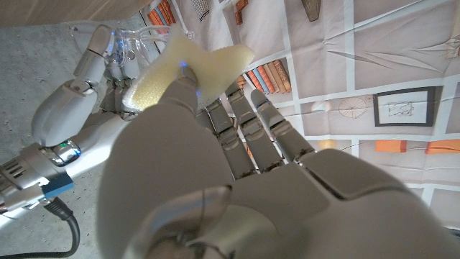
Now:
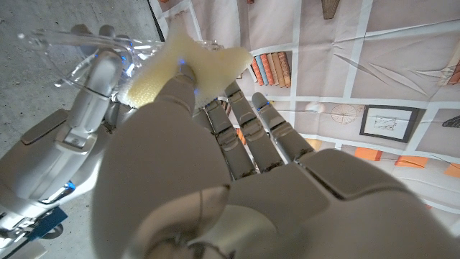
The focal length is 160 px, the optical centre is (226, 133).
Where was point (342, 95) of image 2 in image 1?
[346, 89]
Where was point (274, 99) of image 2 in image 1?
[278, 106]
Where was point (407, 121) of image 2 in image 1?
[425, 102]
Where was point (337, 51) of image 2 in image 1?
[330, 47]
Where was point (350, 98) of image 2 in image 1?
[355, 90]
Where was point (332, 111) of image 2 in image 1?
[339, 107]
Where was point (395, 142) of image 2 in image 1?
[419, 128]
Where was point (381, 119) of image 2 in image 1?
[394, 105]
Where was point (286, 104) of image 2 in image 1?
[291, 109]
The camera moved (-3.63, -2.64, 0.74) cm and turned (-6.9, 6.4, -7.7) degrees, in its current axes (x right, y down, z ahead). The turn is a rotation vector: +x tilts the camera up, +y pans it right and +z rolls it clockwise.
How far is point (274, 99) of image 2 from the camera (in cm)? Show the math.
Same point in image 1: (278, 106)
Lens distortion: small
Without the rotation = (278, 106) rotated by (6.9, -6.4, 7.7) degrees = (264, 93)
Shift in x = 264 - 274 = -10 px
Pixels from centre = 264 - 226 = 38 px
Depth = (focal length * move right - pixels from centre * move ahead) / shift = (160 * (-3.63) - 38 * 0.74) / (-10) = (-580.8 - 28.12) / (-10) = -608.92 / (-10) = 60.9 cm
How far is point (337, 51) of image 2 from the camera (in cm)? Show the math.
Same point in image 1: (330, 47)
Lens distortion: small, but non-square pixels can throw off triangulation
Depth ≈ 43.0 cm
